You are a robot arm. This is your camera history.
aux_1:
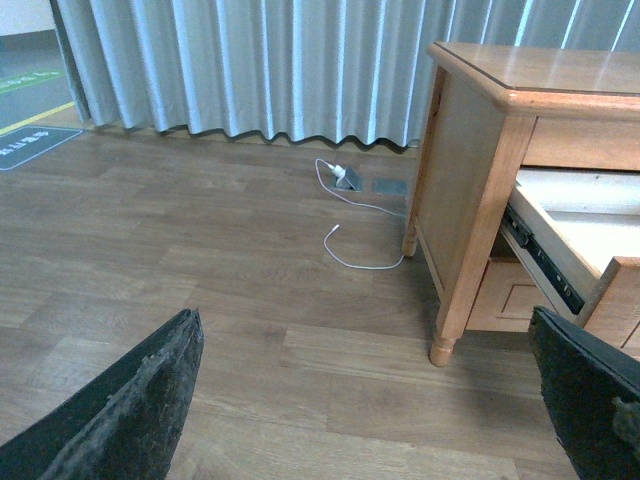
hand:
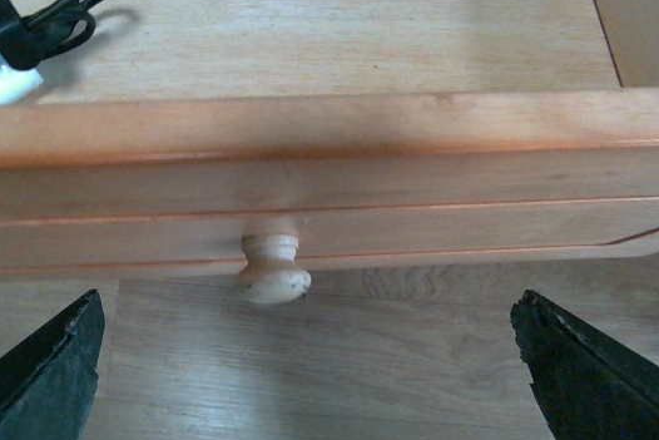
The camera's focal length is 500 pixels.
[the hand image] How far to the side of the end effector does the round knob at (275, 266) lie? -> 0.4 cm to the left
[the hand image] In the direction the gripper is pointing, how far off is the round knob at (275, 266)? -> Approx. 4.7 cm
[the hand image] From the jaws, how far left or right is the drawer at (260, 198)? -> 0.8 cm to the left
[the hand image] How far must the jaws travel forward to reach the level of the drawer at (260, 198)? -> Approx. 3.2 cm
